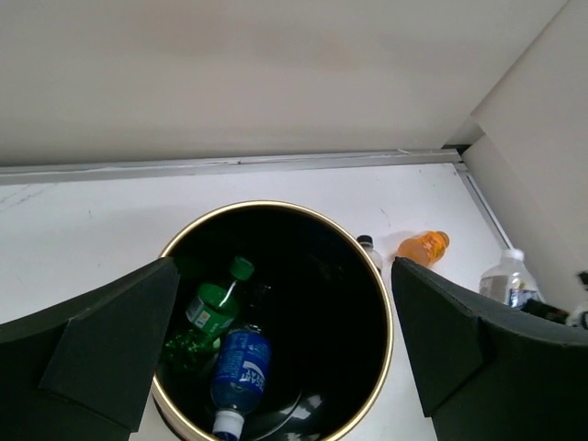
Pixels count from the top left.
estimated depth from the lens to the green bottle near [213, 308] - 0.434m
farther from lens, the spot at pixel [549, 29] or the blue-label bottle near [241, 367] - the spot at pixel [549, 29]
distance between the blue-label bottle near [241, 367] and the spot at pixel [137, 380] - 0.313m
